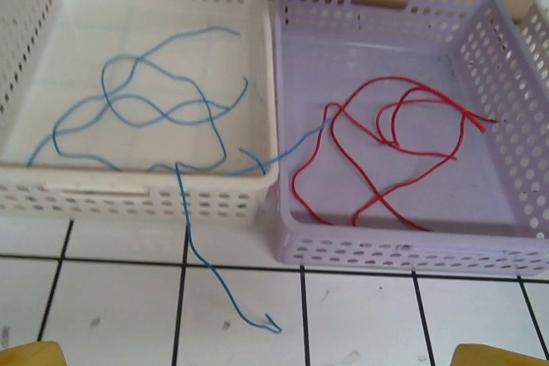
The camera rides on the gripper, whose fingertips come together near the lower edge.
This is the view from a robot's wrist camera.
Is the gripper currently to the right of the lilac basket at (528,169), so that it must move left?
No.

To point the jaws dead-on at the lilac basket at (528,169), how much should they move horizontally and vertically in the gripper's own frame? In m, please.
Right: 0.259 metres, then down: 0.046 metres.

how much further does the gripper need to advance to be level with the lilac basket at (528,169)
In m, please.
0.281 metres.

